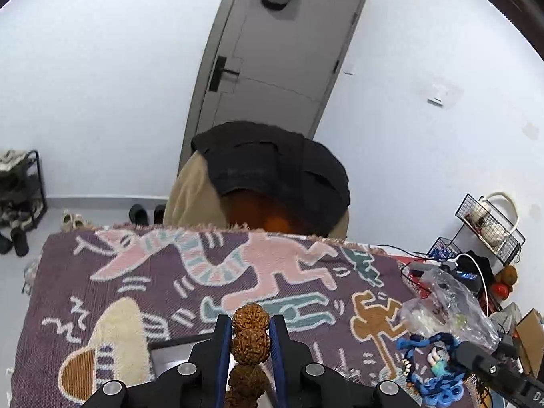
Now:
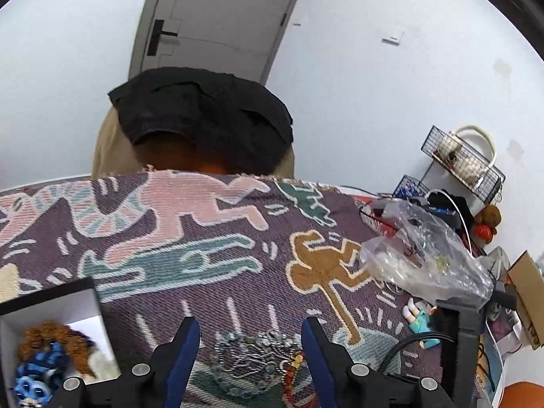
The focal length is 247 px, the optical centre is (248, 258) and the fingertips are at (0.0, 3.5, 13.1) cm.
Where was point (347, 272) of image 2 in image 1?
[390, 326]
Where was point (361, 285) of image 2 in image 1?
[399, 336]
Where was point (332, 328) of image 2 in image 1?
[379, 367]
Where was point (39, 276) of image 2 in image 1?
[162, 314]
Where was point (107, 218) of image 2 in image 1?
[216, 269]
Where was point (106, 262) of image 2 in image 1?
[223, 308]
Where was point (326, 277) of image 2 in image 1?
[376, 330]
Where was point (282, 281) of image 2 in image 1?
[348, 331]
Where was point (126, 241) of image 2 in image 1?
[236, 292]
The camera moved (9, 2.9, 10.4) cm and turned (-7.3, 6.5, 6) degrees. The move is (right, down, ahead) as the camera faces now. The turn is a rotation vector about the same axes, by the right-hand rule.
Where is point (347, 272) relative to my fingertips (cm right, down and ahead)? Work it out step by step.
In image 1: (390, 326)
Lens distortion: too large to triangulate
Depth by eye ~ 34.7 cm
Right of the camera ~ 14.8 cm
Down from the camera ~ 2.1 cm
From the fingertips = (right, down, depth) - fingertips = (14.8, 2.1, 34.7) - (0.0, 3.5, 13.1) = (14.8, -1.4, 21.6) cm
Between the fingers? no
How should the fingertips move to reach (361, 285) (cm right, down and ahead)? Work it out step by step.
In image 1: (399, 336)
Lens distortion: too large to triangulate
Depth by eye ~ 33.9 cm
Right of the camera ~ 16.8 cm
Down from the camera ~ 3.9 cm
From the fingertips = (right, down, depth) - fingertips = (16.8, 3.9, 33.9) - (0.0, 3.5, 13.1) = (16.8, 0.4, 20.8) cm
Between the fingers? no
